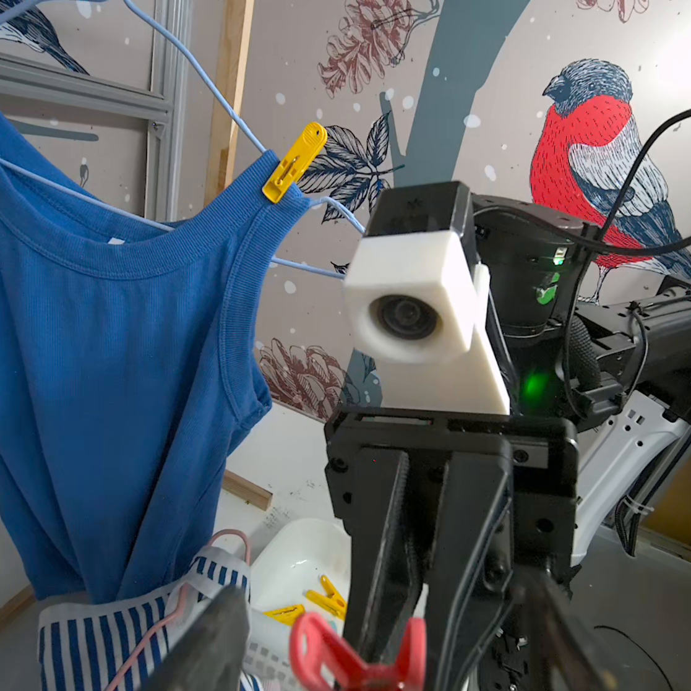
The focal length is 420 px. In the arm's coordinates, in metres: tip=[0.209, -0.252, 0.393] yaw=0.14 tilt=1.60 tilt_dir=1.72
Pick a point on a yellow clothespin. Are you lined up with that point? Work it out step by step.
Yellow clothespin: pixel (309, 143)
Spot straight below the gripper: (359, 649)
Error right in the image ≈ -0.067 m
Error up in the image ≈ 0.234 m
Image right, in the arm's axes = (cos(yaw), sin(yaw)) = (cos(0.14), sin(0.14)) = (0.990, 0.140)
Image up, in the arm's axes = (-sin(yaw), cos(yaw)) = (-0.140, 0.990)
Move = error right * image right + error up * image up = -0.067 * (0.990, 0.140) + 0.234 * (-0.140, 0.990) = (-0.099, 0.222) m
Goal = tip + move = (0.209, -0.252) + (-0.099, 0.222) = (0.110, -0.030) m
Distance to move = sqrt((-0.099)^2 + 0.222^2) = 0.243 m
Lined up (within 0.02 m)? 0.243 >= 0.02, so no
